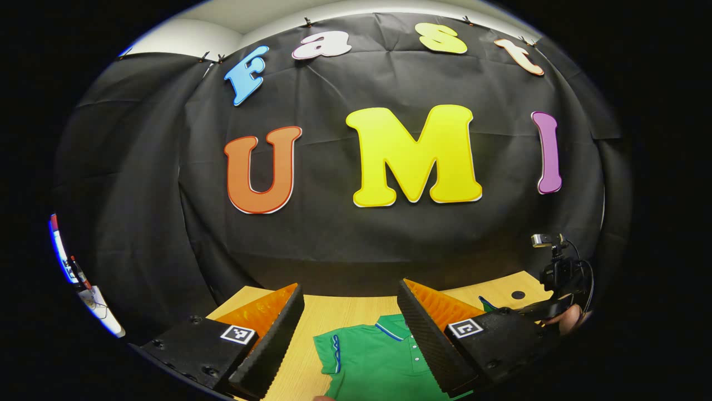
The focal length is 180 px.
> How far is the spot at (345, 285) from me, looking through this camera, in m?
0.470 m
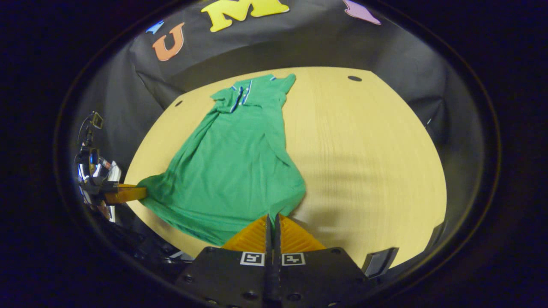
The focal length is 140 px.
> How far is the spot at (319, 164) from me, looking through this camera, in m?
0.219 m
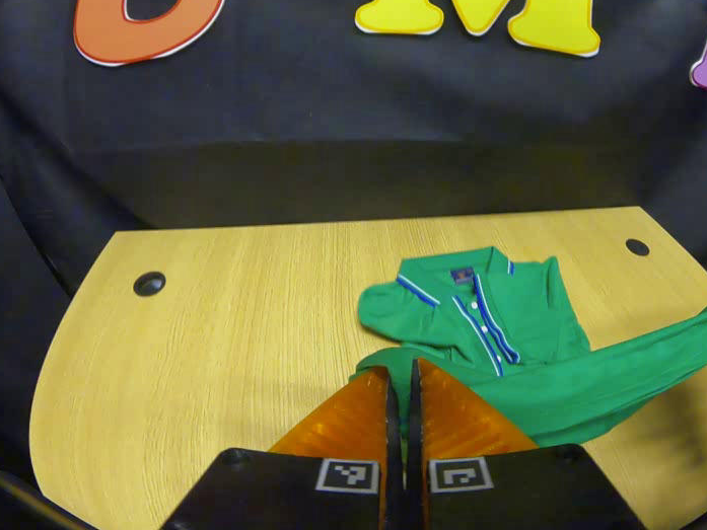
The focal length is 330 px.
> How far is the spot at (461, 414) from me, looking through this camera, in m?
0.100 m
